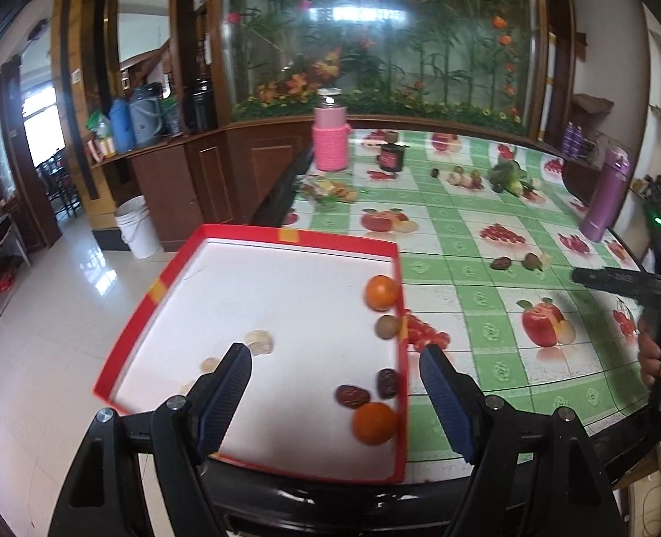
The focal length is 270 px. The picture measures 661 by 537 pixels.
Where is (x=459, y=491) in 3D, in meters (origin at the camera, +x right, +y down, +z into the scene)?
(0.094, 0.163, 0.133)

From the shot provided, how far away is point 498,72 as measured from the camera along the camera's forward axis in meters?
1.025

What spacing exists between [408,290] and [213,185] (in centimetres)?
143.4

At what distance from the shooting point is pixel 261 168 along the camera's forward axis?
1.425 meters

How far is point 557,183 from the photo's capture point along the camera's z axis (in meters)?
0.597

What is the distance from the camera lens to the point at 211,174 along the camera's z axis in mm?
1367

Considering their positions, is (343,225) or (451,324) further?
(343,225)

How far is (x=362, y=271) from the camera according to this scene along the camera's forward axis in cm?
32.0

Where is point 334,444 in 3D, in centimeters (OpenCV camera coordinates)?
(0.2, 13.1, 17.5)

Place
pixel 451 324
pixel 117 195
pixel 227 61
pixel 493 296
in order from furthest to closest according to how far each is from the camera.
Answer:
1. pixel 117 195
2. pixel 227 61
3. pixel 493 296
4. pixel 451 324

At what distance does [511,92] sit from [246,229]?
1.675 meters

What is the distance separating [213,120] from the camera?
1.220 meters

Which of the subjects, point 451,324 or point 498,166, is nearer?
point 451,324

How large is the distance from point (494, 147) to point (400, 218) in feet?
1.588

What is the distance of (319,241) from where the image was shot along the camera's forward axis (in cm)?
33.7

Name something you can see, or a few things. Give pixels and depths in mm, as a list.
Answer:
- brown round fruit [388,327]: 240 mm
- dark mug [393,157]: 557 mm
- red-rimmed white tray [294,237]: 338 mm
- pink-covered jar [330,140]: 530 mm

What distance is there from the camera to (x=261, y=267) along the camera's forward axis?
0.320 metres

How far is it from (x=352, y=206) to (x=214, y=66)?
4.185ft
